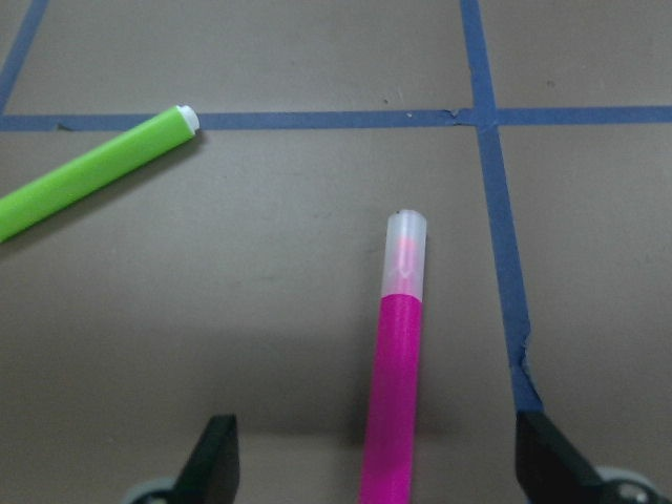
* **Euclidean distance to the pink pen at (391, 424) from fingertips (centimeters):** 0.6
